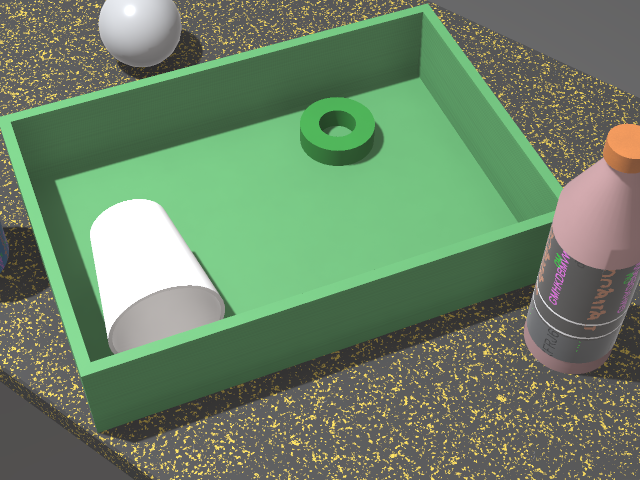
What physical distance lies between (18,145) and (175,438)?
0.28m

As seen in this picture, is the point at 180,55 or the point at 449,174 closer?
the point at 449,174

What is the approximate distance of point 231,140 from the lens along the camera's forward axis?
3.171 ft

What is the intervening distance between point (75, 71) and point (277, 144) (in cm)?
21.1

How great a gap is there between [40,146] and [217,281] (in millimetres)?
189

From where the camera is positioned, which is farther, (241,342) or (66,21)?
(66,21)

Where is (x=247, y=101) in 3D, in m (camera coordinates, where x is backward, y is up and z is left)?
(-0.964, 0.121, 0.063)

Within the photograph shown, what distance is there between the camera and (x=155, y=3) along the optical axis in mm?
979

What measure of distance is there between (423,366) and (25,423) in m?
0.86

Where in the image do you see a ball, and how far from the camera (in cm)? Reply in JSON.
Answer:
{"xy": [140, 30], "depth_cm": 97.4}

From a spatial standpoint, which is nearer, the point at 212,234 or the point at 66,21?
the point at 212,234

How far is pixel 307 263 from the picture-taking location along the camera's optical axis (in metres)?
0.88

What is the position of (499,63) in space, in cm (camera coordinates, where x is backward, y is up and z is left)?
(-103.6, 16.5, -16.8)

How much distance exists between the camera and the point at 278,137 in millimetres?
969

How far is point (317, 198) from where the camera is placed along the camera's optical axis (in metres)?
0.93

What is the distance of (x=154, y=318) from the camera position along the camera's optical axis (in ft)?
2.75

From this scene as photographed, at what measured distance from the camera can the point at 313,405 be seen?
804 mm

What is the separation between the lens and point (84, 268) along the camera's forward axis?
877mm
